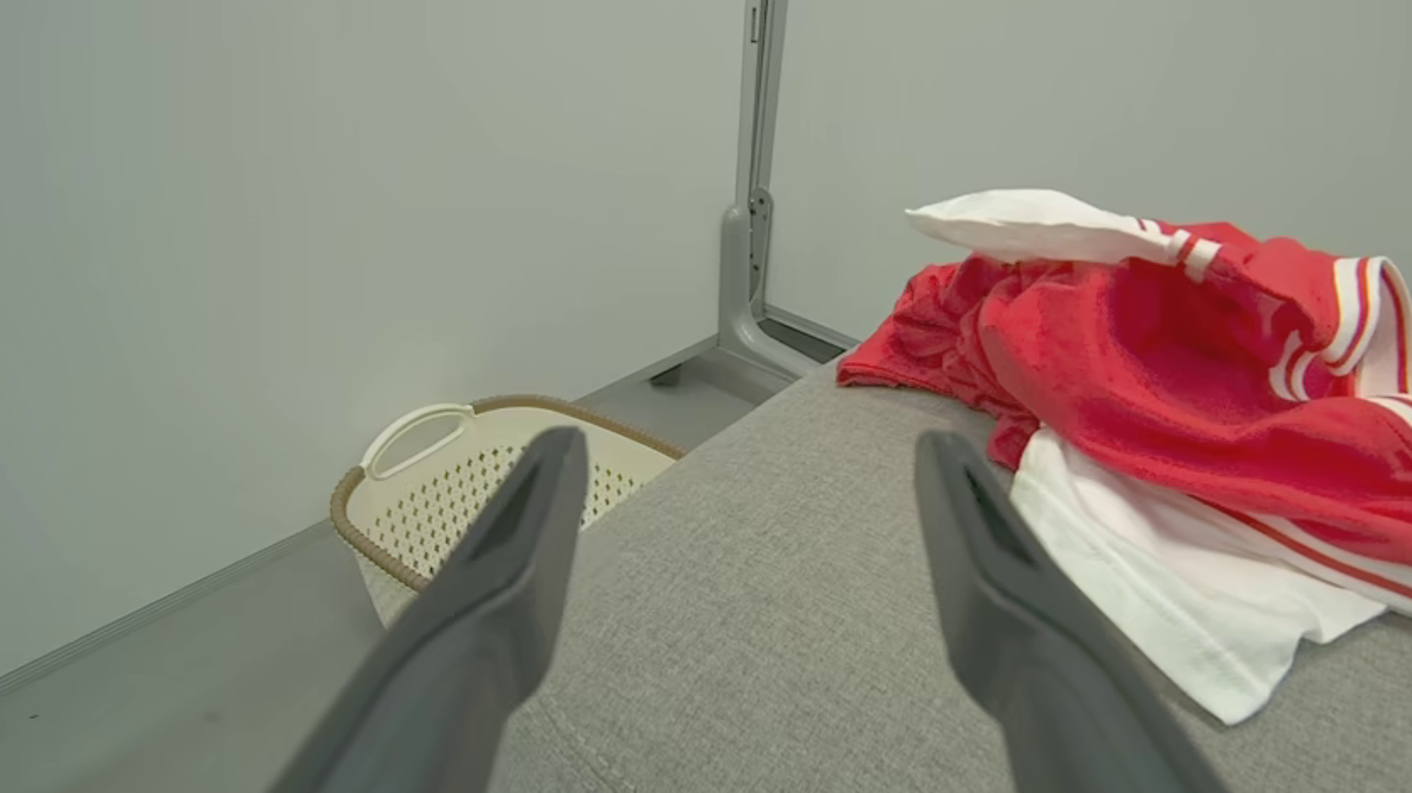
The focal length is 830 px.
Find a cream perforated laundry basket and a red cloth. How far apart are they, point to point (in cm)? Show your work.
Cream perforated laundry basket: at (405, 509), depth ≈ 72.1 cm
Red cloth: at (1219, 373), depth ≈ 31.4 cm
Difference across the image ≈ 47.5 cm
Depth difference = 72.1 - 31.4 = 40.7 cm
Distance = √(difference across the image² + depth difference²) = √(47.5² + 40.7²) = 62.6 cm
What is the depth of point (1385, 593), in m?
0.274
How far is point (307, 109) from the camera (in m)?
0.573
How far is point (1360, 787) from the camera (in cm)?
23.3
